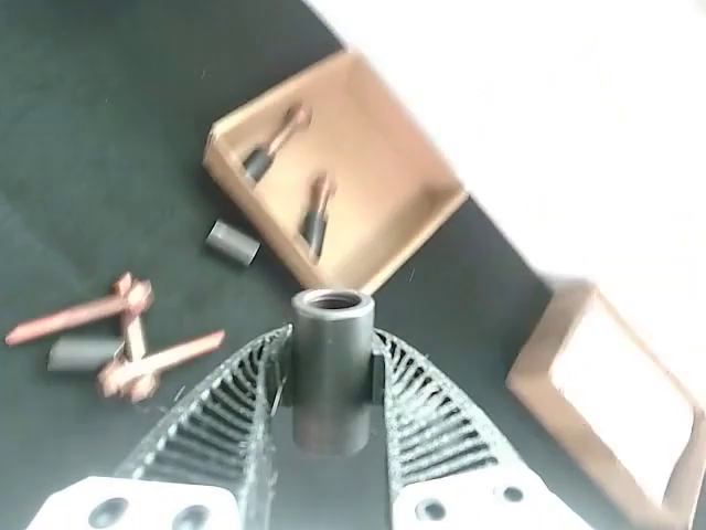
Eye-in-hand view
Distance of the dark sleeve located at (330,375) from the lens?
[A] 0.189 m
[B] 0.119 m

[B] 0.119 m

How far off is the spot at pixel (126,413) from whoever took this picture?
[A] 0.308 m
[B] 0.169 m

[A] 0.308 m

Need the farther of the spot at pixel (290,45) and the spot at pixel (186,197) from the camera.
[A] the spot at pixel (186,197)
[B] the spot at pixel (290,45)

[B] the spot at pixel (290,45)

